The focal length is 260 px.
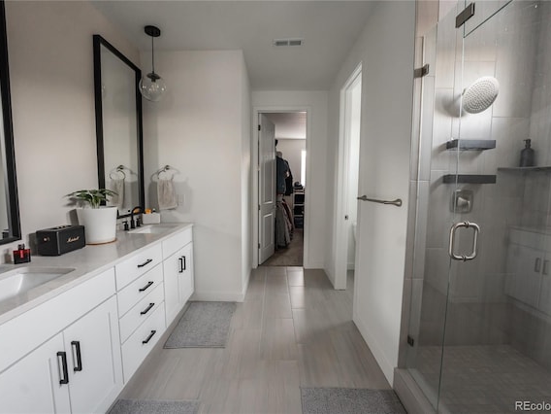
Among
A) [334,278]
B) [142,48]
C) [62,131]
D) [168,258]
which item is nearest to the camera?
[62,131]

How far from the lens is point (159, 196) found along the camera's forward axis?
2.58 m

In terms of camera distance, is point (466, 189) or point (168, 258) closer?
point (466, 189)

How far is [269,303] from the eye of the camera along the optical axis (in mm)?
2763

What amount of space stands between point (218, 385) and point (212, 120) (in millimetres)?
2263

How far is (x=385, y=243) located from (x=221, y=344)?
4.84 ft

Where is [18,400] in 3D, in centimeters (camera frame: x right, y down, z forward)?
(-86, 65, 85)

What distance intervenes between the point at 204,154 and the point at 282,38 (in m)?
1.31

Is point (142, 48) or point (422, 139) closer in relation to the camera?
point (422, 139)

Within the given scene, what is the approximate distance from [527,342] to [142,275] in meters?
2.39

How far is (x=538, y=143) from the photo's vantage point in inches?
58.8

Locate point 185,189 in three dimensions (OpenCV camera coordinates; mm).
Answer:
(-947, -178, 2702)

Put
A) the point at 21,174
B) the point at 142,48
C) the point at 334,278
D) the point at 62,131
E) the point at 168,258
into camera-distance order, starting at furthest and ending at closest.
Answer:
the point at 334,278
the point at 142,48
the point at 168,258
the point at 62,131
the point at 21,174

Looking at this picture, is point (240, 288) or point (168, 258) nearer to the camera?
point (168, 258)

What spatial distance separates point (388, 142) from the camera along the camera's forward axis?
1.81m

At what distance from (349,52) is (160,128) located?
2071 mm

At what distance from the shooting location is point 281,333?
222 centimetres

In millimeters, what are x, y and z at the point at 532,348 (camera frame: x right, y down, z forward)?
(1504, 829, 1572)

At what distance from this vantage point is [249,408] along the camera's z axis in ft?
4.86

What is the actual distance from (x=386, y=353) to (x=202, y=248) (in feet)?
6.24

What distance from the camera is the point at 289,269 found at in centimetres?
385

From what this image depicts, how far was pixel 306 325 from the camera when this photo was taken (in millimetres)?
2377

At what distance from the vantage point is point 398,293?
164 cm
